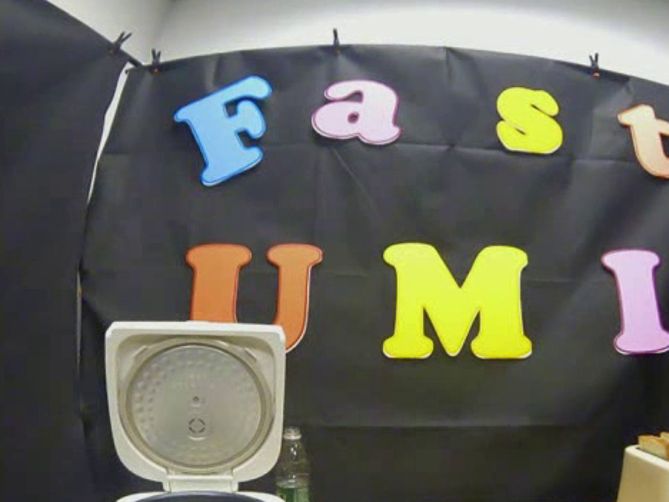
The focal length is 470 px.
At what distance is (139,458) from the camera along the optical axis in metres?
0.471

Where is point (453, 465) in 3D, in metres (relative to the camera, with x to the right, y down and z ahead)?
(0.254, 0.509, 0.842)

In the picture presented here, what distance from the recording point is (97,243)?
1.103 meters

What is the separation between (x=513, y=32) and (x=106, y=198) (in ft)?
4.481

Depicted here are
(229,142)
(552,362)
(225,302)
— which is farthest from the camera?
(229,142)

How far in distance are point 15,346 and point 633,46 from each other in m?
2.112

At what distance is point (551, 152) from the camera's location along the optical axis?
42.81 inches

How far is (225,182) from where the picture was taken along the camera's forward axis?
1.147 meters

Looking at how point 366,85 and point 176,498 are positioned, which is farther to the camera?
point 366,85

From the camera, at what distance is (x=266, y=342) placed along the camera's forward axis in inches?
20.64

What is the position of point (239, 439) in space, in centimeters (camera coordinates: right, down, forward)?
(-12.5, 26.2, 51.7)

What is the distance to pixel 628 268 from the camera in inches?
36.81

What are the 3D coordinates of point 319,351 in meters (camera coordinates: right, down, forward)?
(-0.034, 0.246, 0.972)

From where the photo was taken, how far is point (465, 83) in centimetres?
119.5

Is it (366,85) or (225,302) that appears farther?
(366,85)

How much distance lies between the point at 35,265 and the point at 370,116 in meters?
0.928

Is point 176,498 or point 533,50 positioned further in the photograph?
point 533,50

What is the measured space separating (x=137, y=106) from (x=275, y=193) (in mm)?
594

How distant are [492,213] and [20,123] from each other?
1189 millimetres

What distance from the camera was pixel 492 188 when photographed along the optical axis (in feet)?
3.522

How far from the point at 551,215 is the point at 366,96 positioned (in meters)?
0.603

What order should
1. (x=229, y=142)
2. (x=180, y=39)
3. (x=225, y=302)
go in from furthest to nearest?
(x=180, y=39) → (x=229, y=142) → (x=225, y=302)

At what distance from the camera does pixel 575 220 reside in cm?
100.4
